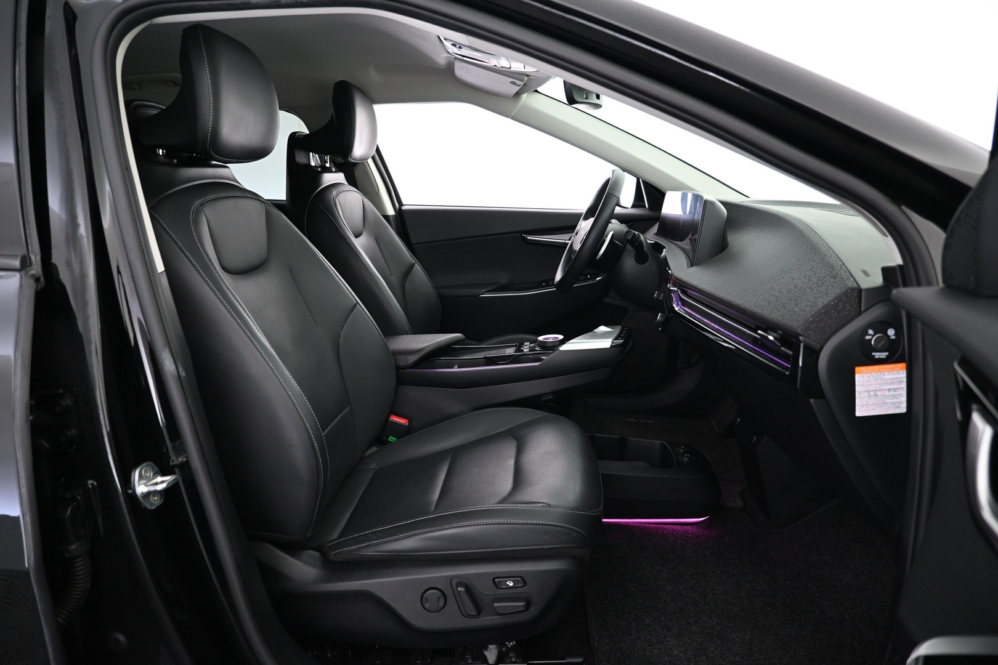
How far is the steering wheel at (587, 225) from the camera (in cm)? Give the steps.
Opposite edges: (619, 169), (562, 292)
Actual size ≈ 37.7 cm
Size in the image = √((619 - 562)² + (292 - 169)²) = 136 px
Focal length ≈ 660 px
Depth = focal length · actual size / size in the image = 660 · 37.7 / 136 = 183.0 cm
